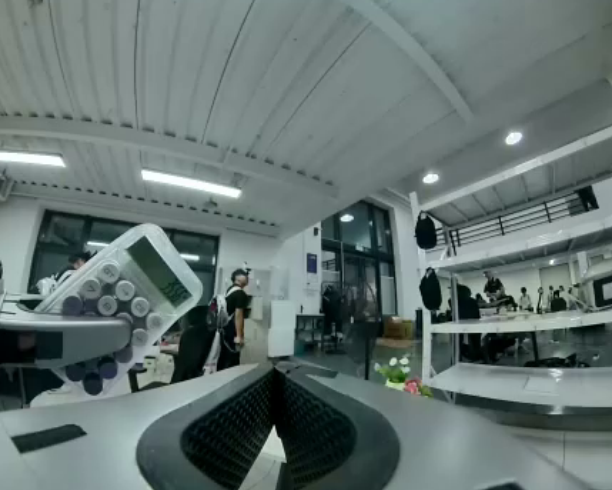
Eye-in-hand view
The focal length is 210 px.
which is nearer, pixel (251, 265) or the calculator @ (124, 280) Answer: the calculator @ (124, 280)
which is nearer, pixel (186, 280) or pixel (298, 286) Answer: pixel (186, 280)
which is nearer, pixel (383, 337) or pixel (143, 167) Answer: pixel (143, 167)
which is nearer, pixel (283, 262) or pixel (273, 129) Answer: pixel (273, 129)
